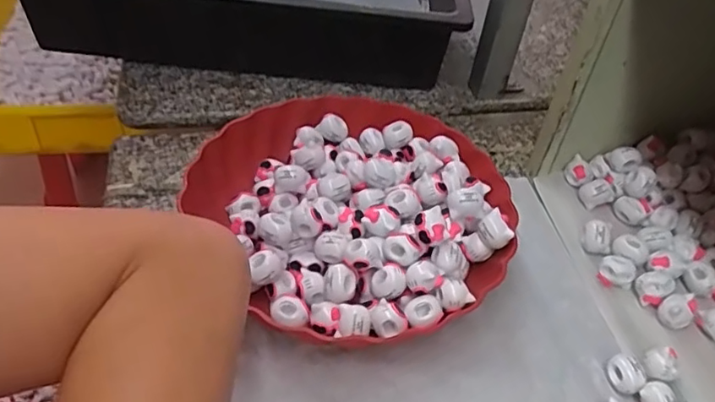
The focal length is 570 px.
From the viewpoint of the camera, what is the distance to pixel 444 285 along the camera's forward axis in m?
0.390

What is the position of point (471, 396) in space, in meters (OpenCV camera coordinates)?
(0.073, 0.126, 0.370)

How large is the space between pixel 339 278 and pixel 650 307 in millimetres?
230

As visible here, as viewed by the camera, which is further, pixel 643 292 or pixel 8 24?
pixel 8 24

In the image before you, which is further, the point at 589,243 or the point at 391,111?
the point at 391,111

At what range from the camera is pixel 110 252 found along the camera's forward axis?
0.224 meters

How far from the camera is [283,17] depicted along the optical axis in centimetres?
54.3

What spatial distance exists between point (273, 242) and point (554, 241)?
23.2 cm

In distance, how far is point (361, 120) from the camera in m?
0.515

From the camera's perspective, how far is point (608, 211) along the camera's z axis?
48.2cm

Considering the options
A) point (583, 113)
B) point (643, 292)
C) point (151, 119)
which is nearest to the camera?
point (643, 292)

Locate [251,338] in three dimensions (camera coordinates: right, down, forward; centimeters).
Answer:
(-7.1, 9.2, 38.4)

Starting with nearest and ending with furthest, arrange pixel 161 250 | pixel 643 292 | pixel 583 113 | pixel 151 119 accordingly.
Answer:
pixel 161 250, pixel 643 292, pixel 583 113, pixel 151 119

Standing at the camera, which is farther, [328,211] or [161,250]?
[328,211]

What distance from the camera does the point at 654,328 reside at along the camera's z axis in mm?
417

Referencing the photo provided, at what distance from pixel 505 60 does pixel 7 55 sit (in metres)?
0.881

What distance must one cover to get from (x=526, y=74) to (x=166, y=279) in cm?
52.6

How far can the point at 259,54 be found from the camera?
0.605m

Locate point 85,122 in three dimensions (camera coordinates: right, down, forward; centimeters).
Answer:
(-38.3, -11.1, 81.0)

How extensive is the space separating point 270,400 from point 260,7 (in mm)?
343

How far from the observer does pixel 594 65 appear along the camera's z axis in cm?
43.6

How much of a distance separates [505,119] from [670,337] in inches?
10.74

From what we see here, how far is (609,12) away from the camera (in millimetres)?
405
